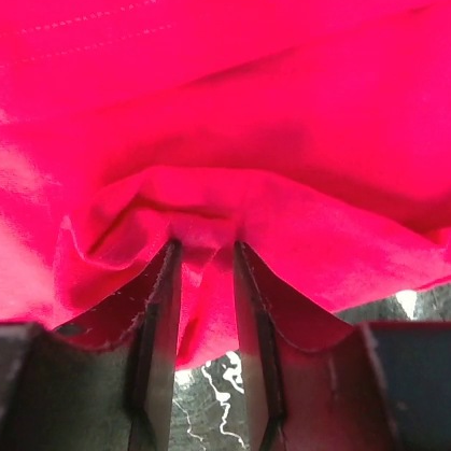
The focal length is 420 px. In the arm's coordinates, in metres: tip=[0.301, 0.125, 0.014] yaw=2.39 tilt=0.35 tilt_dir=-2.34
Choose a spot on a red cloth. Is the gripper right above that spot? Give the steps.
Red cloth: pixel (329, 100)
Spot straight below the gripper: (205, 252)
Gap right in the image ~ 0.038 m
Gap up in the image ~ 0.053 m
Image right, in the arm's axes = (cos(yaw), sin(yaw)) = (cos(2.39), sin(2.39)) = (-0.731, 0.683)
Image up, in the arm's axes = (-sin(yaw), cos(yaw)) = (-0.683, -0.731)
Move = gap right * image right + gap up * image up = 0.038 * (-0.731, 0.683) + 0.053 * (-0.683, -0.731) = (-0.064, -0.013) m
Goal = tip + move = (0.301, 0.125) + (-0.064, -0.013) = (0.237, 0.112) m
Distance to move = sqrt((-0.064)**2 + (-0.013)**2) = 0.065 m
Lined up (within 0.02 m)? 0.065 >= 0.02, so no
